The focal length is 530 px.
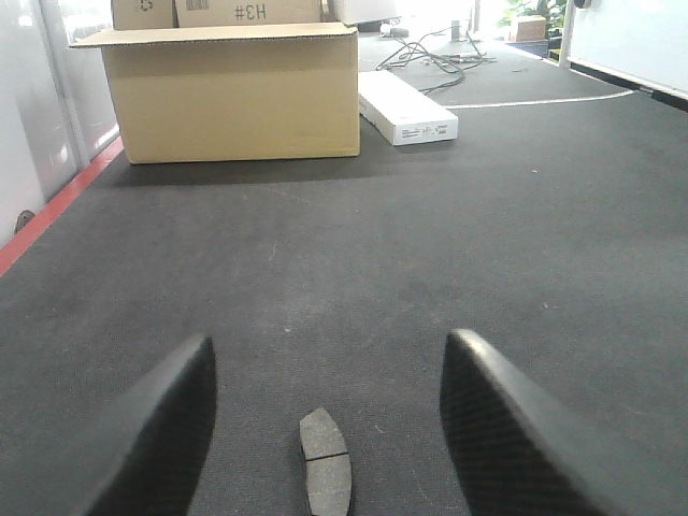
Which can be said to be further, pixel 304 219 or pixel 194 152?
pixel 194 152

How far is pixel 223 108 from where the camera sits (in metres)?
0.988

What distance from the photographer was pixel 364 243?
2.351ft

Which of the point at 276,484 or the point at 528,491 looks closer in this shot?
the point at 528,491

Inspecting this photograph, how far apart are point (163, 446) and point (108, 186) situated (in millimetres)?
957

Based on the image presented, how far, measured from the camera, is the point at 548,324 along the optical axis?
0.541 m

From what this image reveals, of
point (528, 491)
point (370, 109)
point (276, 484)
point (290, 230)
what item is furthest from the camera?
point (370, 109)

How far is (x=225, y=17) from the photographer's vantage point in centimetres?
94.7

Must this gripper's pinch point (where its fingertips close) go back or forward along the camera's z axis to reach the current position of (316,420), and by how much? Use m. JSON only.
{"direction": "forward", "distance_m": 0.304}

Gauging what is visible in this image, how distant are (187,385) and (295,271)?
22.22 inches

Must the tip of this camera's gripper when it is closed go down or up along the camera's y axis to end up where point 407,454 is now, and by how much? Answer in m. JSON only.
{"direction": "down", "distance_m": 0.137}

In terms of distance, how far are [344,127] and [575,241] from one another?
0.481 meters

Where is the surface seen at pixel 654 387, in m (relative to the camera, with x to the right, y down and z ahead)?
(0.274, 0.130, 0.458)

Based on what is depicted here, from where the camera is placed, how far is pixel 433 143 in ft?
3.585

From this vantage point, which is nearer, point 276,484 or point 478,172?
point 276,484

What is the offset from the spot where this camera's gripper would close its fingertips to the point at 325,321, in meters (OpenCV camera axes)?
(-0.009, 0.062, 0.442)

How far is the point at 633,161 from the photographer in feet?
3.108

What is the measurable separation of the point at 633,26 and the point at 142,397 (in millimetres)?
1706

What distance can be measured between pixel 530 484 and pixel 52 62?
45.41 inches

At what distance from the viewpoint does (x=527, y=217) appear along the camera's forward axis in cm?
76.4

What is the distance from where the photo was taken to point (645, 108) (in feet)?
4.096

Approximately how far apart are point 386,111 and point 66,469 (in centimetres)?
114.7

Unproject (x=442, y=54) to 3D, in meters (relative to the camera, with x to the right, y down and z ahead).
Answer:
(0.431, -0.718, 2.115)

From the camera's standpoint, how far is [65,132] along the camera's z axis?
1.042 meters

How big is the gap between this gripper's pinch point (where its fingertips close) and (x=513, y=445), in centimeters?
4.6

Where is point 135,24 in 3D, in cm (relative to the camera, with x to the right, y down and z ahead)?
(-35.8, -38.2, 96.6)

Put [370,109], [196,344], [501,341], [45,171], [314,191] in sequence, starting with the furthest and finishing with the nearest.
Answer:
[370,109]
[45,171]
[314,191]
[501,341]
[196,344]
